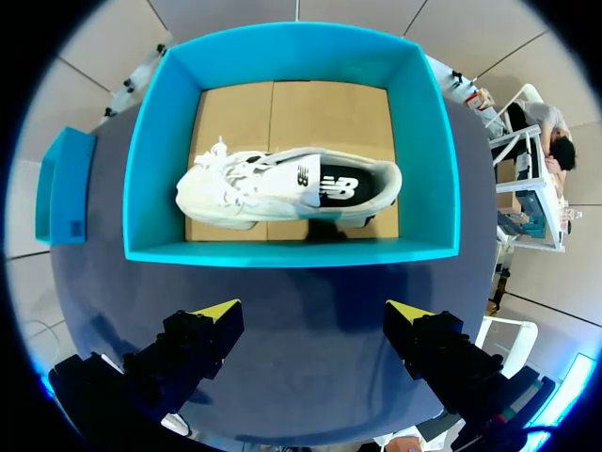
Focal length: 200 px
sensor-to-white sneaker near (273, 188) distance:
19 centimetres
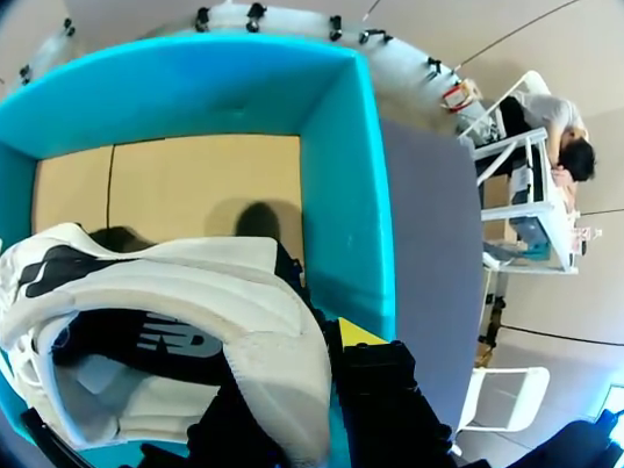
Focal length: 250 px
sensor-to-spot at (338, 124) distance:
16 centimetres
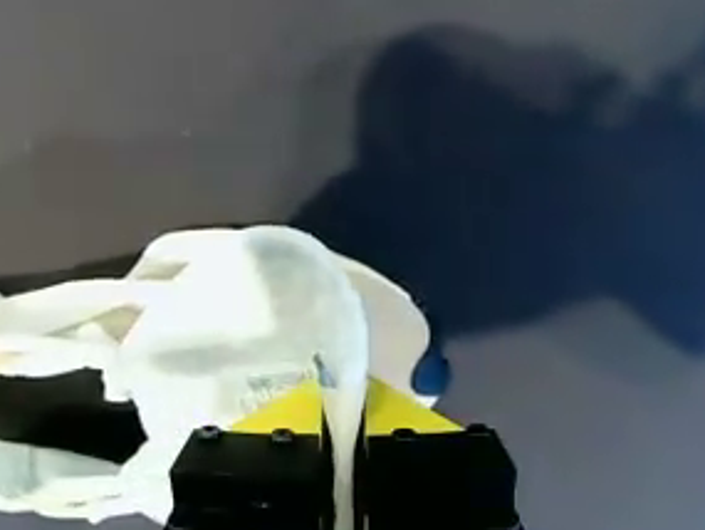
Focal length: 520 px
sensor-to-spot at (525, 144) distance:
20 centimetres
